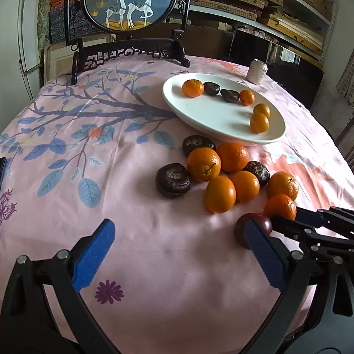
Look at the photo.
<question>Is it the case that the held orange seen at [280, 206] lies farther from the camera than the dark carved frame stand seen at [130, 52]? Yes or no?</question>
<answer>no</answer>
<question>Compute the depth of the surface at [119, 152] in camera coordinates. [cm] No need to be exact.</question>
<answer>It's 21 cm away.</answer>
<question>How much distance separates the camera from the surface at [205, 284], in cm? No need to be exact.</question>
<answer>Somewhere near 13 cm.</answer>
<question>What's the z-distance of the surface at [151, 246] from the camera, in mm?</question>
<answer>Somewhere near 151 mm.</answer>
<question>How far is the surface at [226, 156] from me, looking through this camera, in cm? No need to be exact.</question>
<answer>Depth: 20 cm.</answer>
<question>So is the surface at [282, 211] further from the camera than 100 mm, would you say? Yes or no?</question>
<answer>yes</answer>
